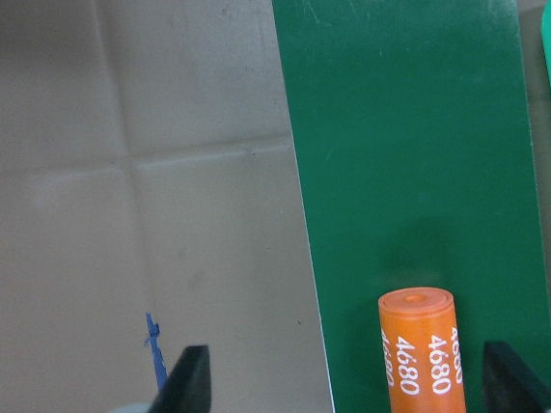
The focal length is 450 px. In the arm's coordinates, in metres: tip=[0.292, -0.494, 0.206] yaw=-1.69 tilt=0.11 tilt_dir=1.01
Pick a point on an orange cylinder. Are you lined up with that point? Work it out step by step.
Orange cylinder: pixel (423, 352)
Spot straight below the gripper: (350, 270)
Error right in the picture: about 0.038 m
Error up in the picture: about -0.030 m
Picture right, in the arm's axes = (cos(yaw), sin(yaw)) = (cos(-1.69), sin(-1.69)) = (-0.119, -0.993)
Picture up, in the arm's axes = (-sin(yaw), cos(yaw)) = (0.993, -0.119)
Move = error right * picture right + error up * picture up = 0.038 * (-0.119, -0.993) + (-0.030) * (0.993, -0.119) = (-0.034, -0.034) m
New position = tip + move = (0.292, -0.494) + (-0.034, -0.034) = (0.258, -0.528) m
Distance to move = sqrt((-0.034)^2 + (-0.034)^2) = 0.048 m
Lined up (within 0.02 m)? 0.048 >= 0.02, so no
